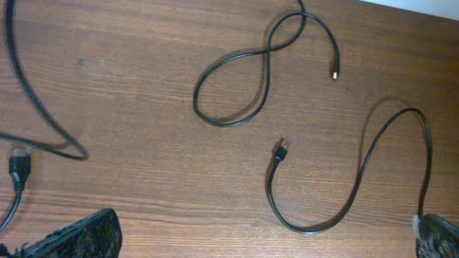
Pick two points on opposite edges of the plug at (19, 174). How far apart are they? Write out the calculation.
Physical size ~ 5.4 cm
Edges: (19, 148), (19, 191)
Apparent size = 191 - 148 = 43 px
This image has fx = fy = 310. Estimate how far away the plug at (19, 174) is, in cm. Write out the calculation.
Distance = focal length * physical size / apparent size = 310 * 5.4 / 43 = 38.9 cm
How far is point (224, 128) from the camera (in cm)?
46.5
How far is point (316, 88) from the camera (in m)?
0.525
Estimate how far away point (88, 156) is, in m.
0.408
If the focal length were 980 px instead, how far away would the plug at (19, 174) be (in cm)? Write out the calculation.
Distance = focal length * physical size / apparent size = 980 * 5.4 / 43 = 123.1 cm
